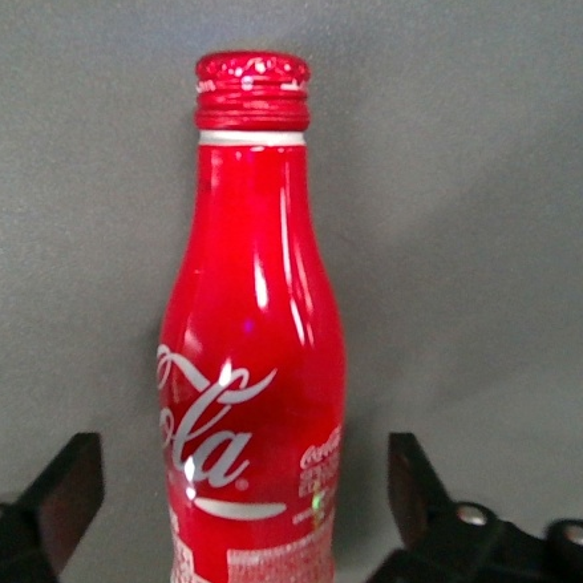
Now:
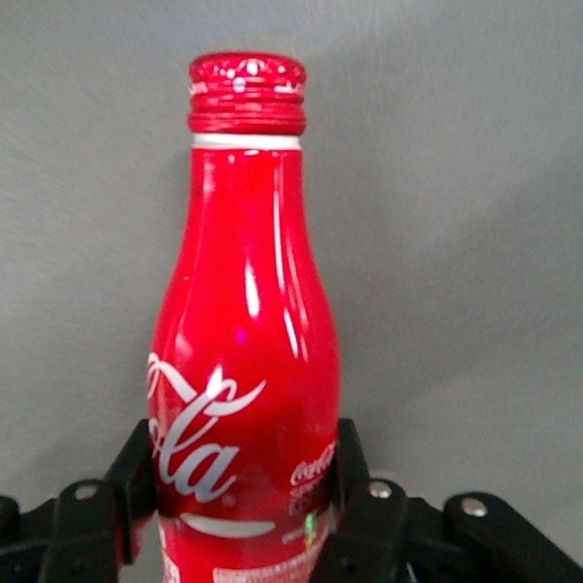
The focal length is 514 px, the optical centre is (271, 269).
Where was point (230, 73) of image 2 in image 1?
moved
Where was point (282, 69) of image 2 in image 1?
moved
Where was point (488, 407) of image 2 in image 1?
[491, 391]
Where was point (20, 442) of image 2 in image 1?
out of view
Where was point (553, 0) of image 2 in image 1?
out of view
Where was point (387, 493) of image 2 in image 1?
on the gripper
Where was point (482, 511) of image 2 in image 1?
on the gripper
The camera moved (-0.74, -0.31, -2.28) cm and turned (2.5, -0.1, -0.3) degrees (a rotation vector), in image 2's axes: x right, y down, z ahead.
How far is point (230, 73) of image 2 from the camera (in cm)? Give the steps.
Same point in image 1: it moved, so can't triangulate
Depth ≈ 10.4 cm
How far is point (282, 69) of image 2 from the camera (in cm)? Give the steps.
Same point in image 1: it moved, so can't triangulate
Depth ≈ 10.6 cm
